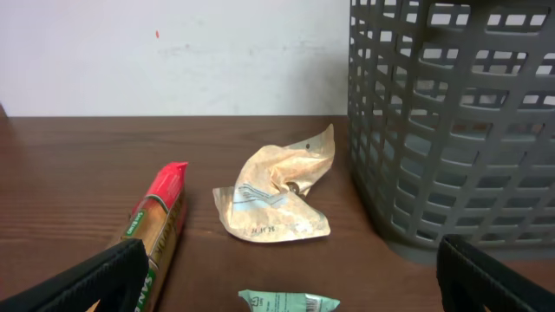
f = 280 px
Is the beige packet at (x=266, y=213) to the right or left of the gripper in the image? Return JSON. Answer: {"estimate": "left"}
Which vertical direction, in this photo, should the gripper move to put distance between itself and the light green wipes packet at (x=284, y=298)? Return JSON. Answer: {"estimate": "up"}
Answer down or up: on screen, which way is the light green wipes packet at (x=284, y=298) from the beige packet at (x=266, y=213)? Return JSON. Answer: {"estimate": "down"}
